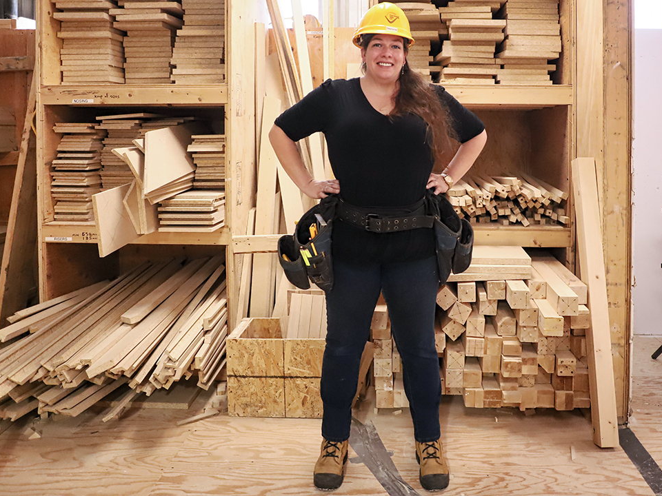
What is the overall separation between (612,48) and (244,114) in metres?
2.07

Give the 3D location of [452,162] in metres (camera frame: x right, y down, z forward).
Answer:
(0.56, -0.40, 2.95)

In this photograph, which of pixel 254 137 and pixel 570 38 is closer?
pixel 570 38

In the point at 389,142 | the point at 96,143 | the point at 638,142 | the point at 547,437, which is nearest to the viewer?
the point at 389,142

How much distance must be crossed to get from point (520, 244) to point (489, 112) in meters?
1.10

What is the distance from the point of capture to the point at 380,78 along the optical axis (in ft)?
8.30

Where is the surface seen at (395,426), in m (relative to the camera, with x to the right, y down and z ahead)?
(0.33, 0.93, 3.30)

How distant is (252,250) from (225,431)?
3.43ft

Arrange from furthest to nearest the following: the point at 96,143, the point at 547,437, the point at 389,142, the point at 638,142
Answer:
the point at 638,142 → the point at 96,143 → the point at 547,437 → the point at 389,142

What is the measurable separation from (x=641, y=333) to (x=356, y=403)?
2.46 m

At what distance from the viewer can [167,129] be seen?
11.9ft

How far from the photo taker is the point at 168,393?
371 cm

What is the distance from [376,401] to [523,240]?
4.01ft

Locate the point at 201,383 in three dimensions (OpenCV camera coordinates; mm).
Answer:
(-705, 735, 3419)

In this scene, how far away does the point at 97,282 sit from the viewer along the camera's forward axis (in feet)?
14.1

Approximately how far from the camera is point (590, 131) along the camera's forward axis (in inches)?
134

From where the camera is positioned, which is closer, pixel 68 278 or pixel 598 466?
pixel 598 466

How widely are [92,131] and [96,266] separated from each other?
1.03 m

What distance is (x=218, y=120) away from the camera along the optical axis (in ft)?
14.6

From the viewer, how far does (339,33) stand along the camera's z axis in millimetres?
4304

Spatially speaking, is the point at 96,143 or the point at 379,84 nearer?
the point at 379,84

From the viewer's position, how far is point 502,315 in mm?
3287

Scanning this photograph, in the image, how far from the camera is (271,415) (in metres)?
3.43
